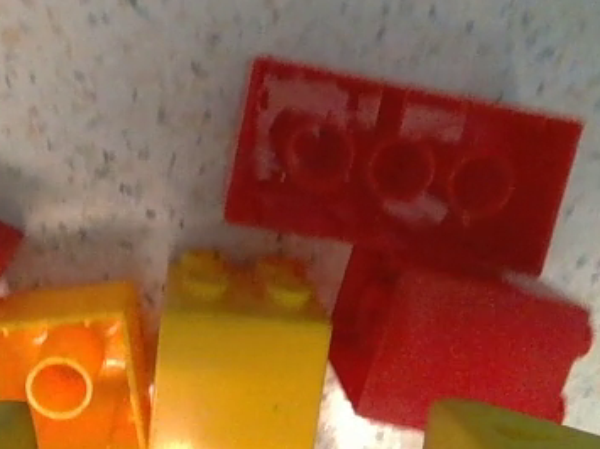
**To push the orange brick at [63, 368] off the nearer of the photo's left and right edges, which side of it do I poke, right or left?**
Right

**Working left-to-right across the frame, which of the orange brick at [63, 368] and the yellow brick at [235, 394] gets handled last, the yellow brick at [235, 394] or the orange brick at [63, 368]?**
The yellow brick

